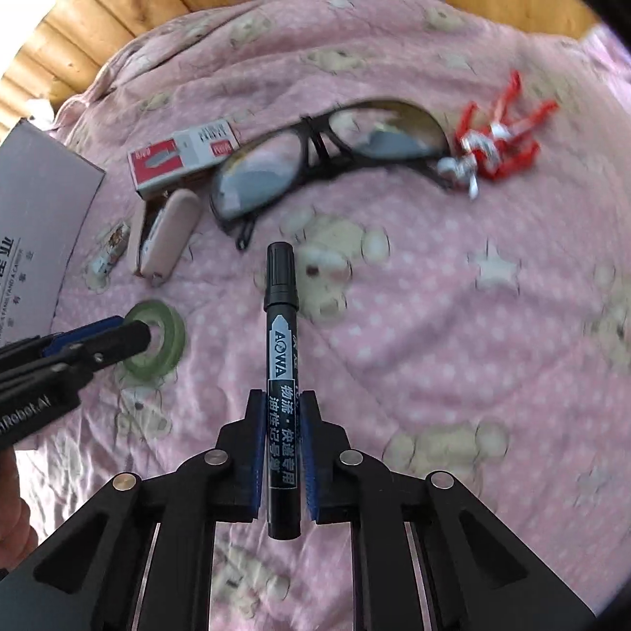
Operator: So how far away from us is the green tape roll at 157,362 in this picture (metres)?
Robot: 0.168 metres
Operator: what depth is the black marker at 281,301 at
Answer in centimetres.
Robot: 12.6 centimetres
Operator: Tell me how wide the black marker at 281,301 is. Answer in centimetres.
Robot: 1.2 centimetres
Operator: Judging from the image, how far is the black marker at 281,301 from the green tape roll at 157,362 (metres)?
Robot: 0.091 metres
